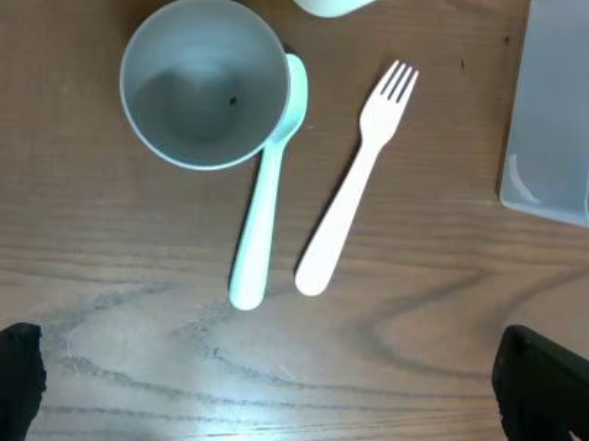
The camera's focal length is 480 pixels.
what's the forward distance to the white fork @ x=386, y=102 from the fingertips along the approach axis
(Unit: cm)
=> 23.2 centimeters.
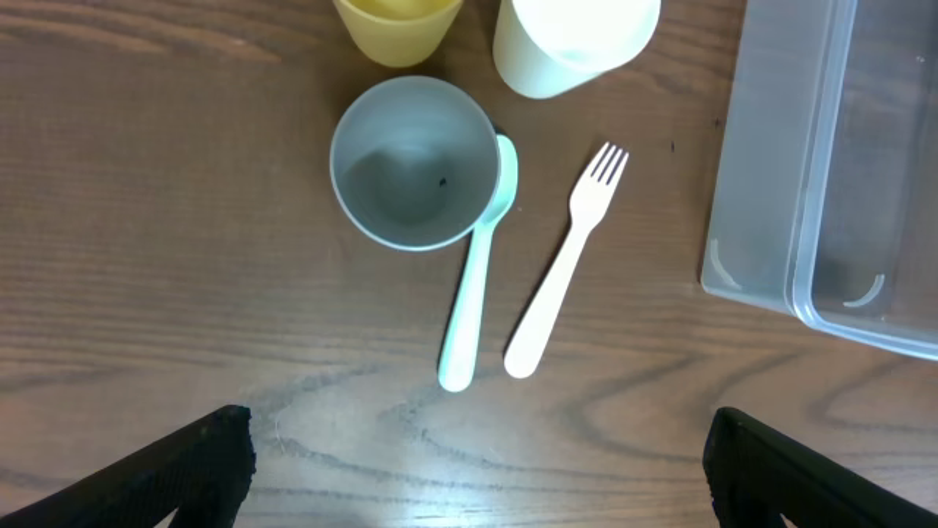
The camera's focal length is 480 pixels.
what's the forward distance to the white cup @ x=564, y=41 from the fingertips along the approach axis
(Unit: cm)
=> 17.5 centimeters.
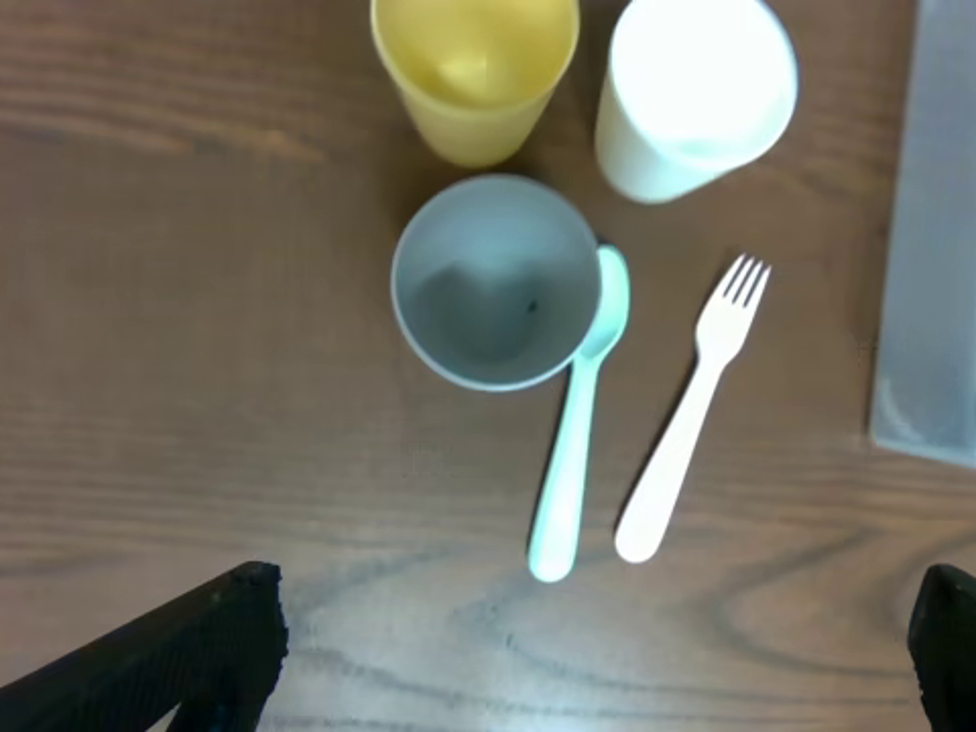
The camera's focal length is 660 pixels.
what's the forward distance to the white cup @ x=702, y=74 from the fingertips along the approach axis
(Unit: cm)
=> 21.2 centimeters.
